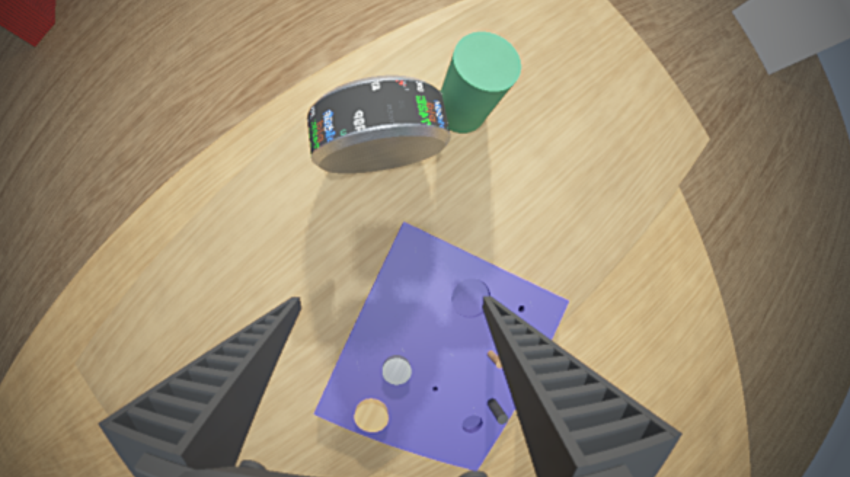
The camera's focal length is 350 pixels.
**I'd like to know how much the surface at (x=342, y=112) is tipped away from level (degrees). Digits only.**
24

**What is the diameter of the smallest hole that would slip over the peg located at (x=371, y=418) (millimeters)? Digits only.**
23

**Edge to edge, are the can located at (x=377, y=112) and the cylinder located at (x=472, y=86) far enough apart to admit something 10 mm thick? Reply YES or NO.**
NO

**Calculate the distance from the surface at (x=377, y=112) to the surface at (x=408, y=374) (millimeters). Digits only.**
163

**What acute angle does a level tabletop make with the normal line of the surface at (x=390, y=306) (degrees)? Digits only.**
90

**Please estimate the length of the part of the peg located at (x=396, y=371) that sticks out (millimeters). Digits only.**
8

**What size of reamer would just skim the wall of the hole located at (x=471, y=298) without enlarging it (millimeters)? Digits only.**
28

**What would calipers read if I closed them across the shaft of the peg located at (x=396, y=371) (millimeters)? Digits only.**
19

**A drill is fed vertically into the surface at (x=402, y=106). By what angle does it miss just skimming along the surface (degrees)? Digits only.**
72

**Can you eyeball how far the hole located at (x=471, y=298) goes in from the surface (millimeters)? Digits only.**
5

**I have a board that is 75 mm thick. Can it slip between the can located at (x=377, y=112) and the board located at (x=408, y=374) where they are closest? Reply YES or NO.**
NO

